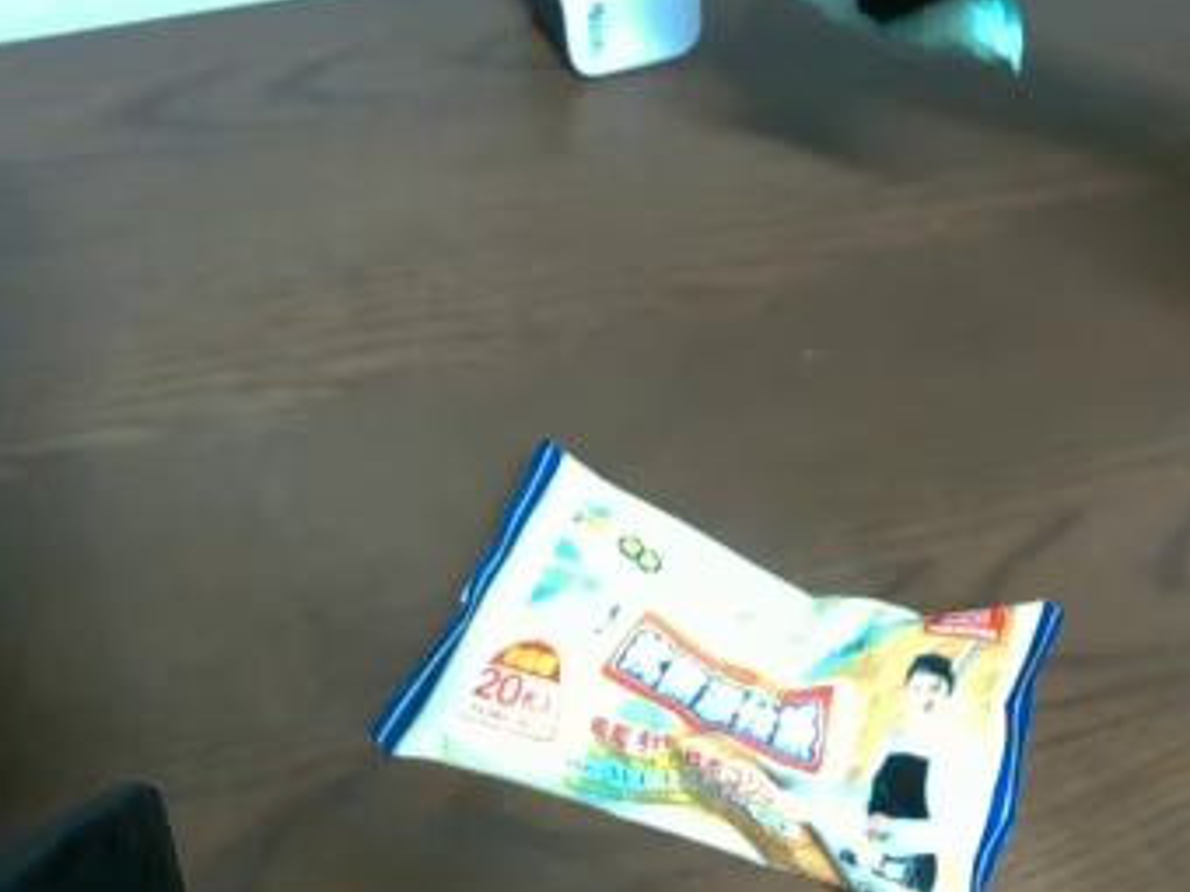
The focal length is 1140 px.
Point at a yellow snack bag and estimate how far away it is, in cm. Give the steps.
Pixel: (782, 722)
Opposite edges: (476, 577), (1012, 800)
Span in the image = √((1012 - 476)² + (800 - 577)²) = 581 px
Physical span ≈ 21.9 cm
Depth = focal length · physical span / span in the image = 1140 · 21.9 / 581 = 43.0 cm
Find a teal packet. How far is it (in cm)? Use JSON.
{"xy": [967, 26], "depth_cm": 47.1}
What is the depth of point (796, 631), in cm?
43.7
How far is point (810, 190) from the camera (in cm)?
63.0
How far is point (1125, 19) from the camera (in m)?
0.768
